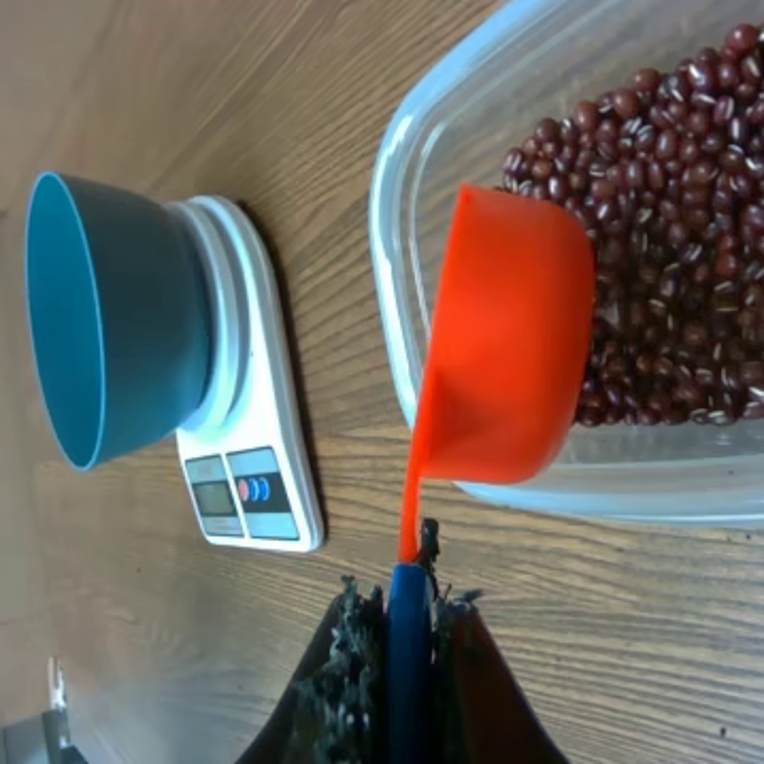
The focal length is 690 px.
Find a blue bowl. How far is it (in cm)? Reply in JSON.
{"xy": [118, 309], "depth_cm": 32.7}
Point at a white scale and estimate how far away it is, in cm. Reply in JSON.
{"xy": [241, 437], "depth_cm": 40.7}
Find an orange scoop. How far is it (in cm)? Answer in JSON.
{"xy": [513, 299], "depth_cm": 14.0}
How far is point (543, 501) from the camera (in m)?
0.163
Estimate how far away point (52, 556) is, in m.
1.005
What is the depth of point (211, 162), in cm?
45.5
